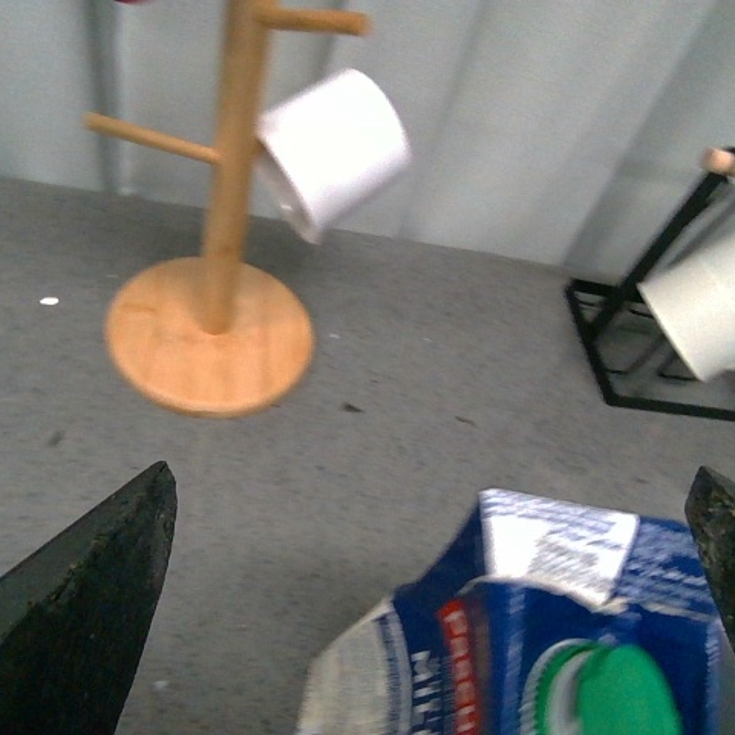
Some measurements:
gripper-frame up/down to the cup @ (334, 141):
0.019 m up
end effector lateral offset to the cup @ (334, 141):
0.026 m to the left
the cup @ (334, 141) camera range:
0.304 m
